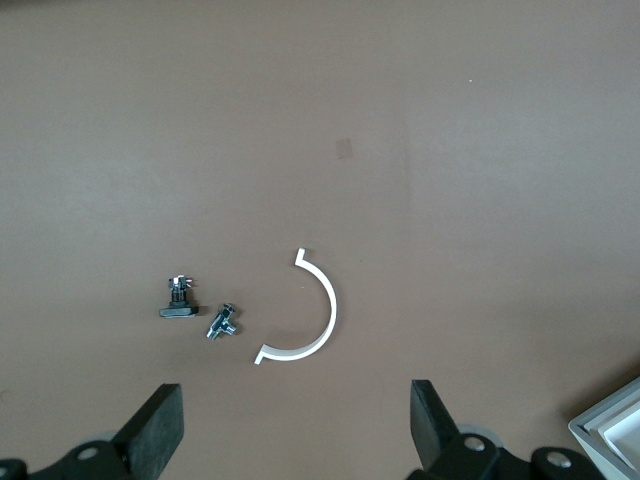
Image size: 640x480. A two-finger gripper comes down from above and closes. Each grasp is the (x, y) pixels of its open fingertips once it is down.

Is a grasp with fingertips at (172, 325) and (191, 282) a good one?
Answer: No

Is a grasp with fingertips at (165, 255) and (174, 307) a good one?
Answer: No

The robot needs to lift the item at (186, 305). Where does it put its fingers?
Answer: [[157, 301], [206, 306]]

